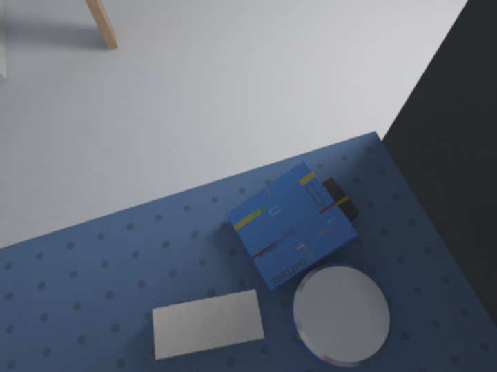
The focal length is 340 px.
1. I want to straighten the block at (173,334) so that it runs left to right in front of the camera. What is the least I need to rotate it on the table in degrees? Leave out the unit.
10
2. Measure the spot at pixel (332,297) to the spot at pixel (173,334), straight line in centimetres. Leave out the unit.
14
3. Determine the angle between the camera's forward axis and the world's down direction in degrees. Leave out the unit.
26
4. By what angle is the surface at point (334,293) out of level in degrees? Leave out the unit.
0
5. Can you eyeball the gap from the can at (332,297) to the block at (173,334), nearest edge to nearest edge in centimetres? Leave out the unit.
3
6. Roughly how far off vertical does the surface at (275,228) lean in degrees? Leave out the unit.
71
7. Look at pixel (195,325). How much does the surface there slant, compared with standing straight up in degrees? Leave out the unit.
90
